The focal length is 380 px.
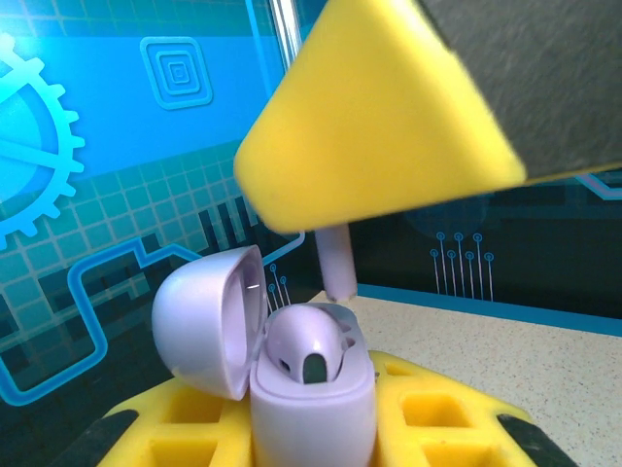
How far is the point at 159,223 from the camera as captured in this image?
62.9 centimetres

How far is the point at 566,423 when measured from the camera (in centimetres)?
45.6

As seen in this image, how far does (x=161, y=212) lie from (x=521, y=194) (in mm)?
616

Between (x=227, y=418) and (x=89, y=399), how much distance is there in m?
0.611

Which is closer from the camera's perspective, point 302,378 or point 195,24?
point 302,378

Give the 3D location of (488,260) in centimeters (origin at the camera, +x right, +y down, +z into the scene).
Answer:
(34.5, 5.3, 73.3)

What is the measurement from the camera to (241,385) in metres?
0.065

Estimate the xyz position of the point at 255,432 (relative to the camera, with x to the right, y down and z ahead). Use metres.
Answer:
(-0.009, 0.033, 0.062)

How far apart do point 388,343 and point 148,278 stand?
0.431 metres

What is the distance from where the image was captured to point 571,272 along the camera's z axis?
646mm

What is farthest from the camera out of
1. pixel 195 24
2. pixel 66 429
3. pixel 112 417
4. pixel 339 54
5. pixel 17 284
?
pixel 195 24

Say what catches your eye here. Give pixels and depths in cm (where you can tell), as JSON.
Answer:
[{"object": "open purple case", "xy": [311, 394], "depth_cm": 5.7}, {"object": "purple bud", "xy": [337, 263]}]

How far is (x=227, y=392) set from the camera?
0.064 m

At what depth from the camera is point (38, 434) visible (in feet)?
1.650

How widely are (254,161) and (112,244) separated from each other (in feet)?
1.934

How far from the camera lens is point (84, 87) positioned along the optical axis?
1.766 ft

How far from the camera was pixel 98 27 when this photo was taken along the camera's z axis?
0.551 meters
